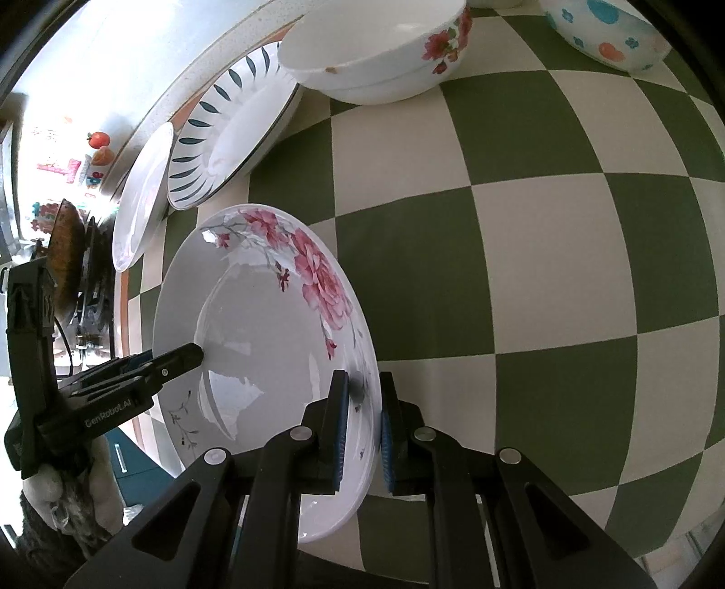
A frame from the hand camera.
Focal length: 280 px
Q1. how far away is pixel (x=466, y=109) from the camera in this shot
[a] 0.131 m [b] 0.193 m
A1. a

Q2. Pixel (x=244, y=228) — depth?
[a] 0.085 m [b] 0.050 m [c] 0.145 m
A2. c

Q3. Let me know the depth of pixel (x=524, y=219).
[a] 0.192 m [b] 0.118 m
A3. b

Q4. Pixel (x=369, y=181) nearer to the lens than pixel (x=491, y=376)?
[a] Yes [b] No
A4. b

Q5. Pick the farther one: pixel (x=214, y=462) or pixel (x=507, y=114).
[a] pixel (x=214, y=462) [b] pixel (x=507, y=114)
A5. b

